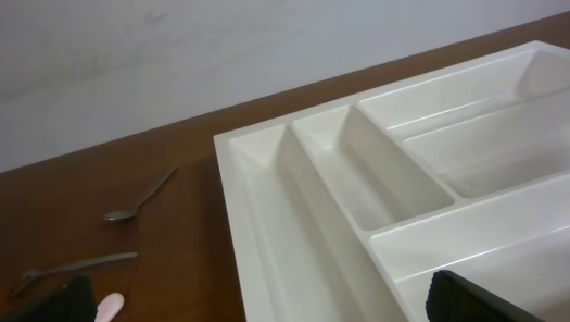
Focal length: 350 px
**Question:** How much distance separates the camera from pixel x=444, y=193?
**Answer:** I'd say 28.1 centimeters.

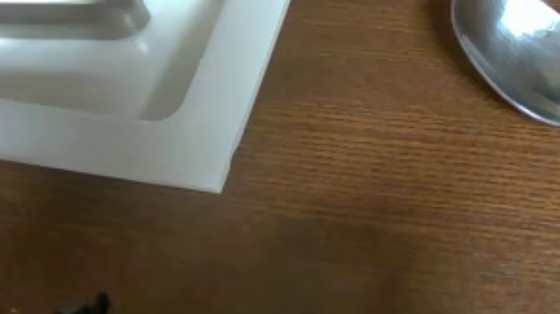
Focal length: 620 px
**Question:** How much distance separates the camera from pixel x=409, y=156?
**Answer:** I'd say 20.7 centimeters.

